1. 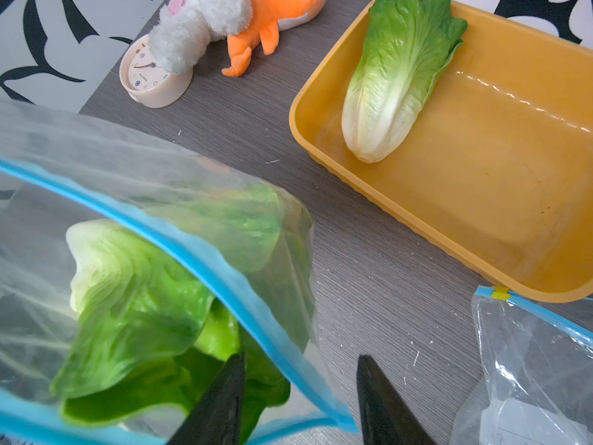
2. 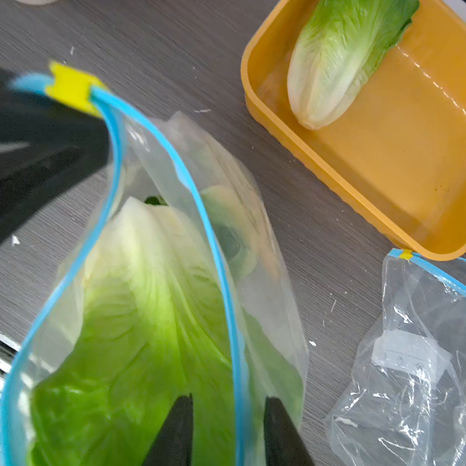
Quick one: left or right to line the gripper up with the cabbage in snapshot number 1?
Right
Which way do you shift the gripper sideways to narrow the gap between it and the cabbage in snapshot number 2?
Right
